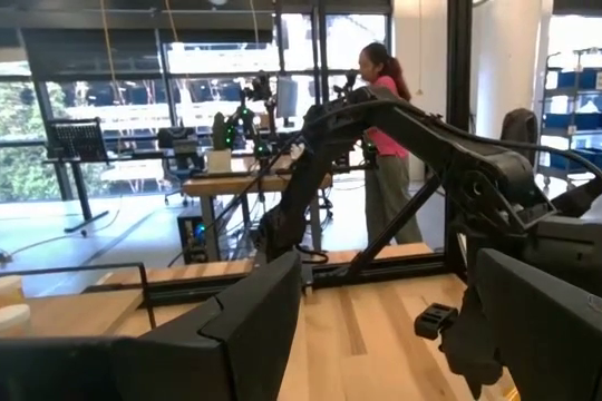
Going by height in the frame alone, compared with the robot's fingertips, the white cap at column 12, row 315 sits lower.
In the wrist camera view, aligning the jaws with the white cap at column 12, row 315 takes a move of 27 cm left and 12 cm down.
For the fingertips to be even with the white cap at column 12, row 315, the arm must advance 13 cm.
